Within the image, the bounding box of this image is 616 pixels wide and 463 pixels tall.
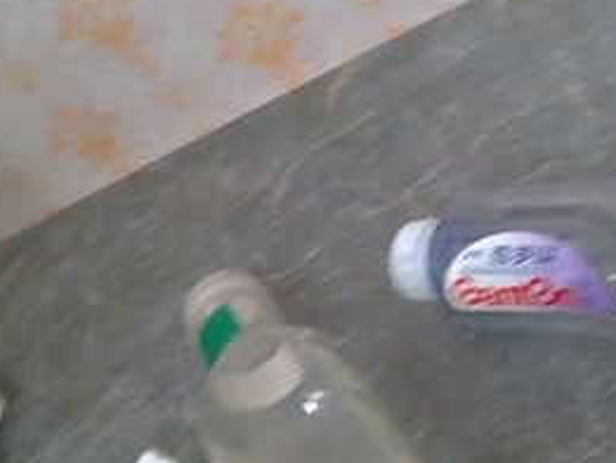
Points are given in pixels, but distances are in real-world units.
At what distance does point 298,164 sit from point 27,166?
0.729 ft

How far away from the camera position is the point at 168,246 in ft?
1.772

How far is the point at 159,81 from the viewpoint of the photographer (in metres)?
0.576

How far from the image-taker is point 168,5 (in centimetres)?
53.7

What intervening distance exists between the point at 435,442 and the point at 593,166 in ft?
0.443

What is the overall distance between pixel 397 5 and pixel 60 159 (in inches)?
9.95

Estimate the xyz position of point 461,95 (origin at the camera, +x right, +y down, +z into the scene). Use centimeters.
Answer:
(7.7, -6.7, 46.8)

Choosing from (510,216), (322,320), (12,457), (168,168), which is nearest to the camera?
(510,216)

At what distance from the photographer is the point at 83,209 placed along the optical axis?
628 mm

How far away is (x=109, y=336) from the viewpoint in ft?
1.709

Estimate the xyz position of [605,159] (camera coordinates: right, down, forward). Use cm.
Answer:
(12.4, -3.0, 38.7)

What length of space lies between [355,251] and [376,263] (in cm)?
1.7

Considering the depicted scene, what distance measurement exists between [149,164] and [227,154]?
7.6 centimetres

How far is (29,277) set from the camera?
24.31 inches

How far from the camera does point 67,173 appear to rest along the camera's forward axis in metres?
0.638

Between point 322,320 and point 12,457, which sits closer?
point 322,320

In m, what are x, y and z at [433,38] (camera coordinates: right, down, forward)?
(0.068, -0.104, 0.511)

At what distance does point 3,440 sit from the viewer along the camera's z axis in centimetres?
51.9

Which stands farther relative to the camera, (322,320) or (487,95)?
(487,95)

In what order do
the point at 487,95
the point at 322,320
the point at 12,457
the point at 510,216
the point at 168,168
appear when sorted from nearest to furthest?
the point at 510,216 → the point at 322,320 → the point at 487,95 → the point at 12,457 → the point at 168,168

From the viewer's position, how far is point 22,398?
1.754 feet

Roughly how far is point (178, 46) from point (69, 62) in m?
0.070

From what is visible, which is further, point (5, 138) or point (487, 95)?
point (5, 138)
